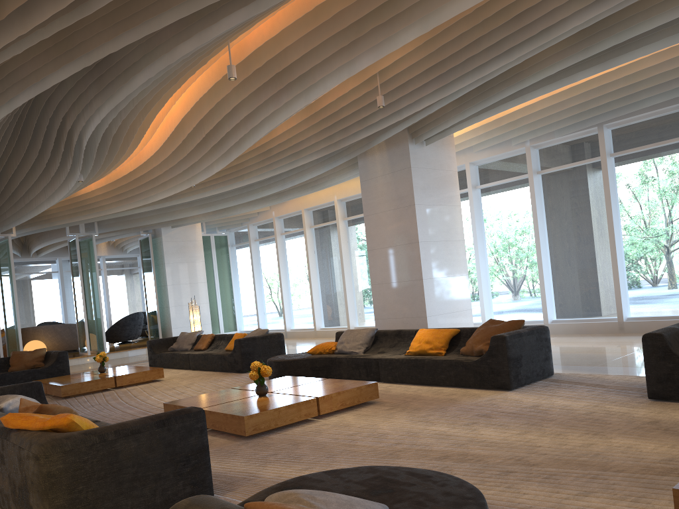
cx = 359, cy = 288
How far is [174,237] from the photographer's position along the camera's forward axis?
55.9ft

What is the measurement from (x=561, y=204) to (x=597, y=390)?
5.86 metres

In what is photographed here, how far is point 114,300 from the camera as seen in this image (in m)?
23.3

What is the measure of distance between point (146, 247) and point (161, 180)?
6236 millimetres

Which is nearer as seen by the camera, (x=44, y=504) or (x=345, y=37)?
(x=44, y=504)

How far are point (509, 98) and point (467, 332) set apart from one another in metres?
3.43

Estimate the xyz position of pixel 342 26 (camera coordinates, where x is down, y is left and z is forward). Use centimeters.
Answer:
(-255, 17, 574)

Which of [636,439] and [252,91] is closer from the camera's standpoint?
[636,439]

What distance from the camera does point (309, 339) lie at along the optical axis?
1559 centimetres

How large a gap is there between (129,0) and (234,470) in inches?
153

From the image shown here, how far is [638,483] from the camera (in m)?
3.15

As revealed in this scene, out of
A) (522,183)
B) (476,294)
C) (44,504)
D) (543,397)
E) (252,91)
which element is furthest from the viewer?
(476,294)

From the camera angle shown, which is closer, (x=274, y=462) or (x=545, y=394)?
(x=274, y=462)

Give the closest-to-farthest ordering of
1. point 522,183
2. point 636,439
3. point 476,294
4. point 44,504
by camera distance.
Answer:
point 44,504 < point 636,439 < point 522,183 < point 476,294

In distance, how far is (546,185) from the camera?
429 inches

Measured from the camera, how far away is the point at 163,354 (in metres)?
11.8

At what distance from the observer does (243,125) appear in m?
8.43

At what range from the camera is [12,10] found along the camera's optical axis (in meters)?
4.46

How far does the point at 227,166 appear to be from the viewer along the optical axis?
11533 mm

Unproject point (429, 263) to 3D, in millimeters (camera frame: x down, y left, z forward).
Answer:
(-420, -1168, 9883)

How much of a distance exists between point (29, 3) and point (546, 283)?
8.97m

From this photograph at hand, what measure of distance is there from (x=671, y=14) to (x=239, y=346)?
7.36m

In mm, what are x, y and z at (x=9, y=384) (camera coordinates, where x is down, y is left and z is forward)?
(1778, 6509, 10929)
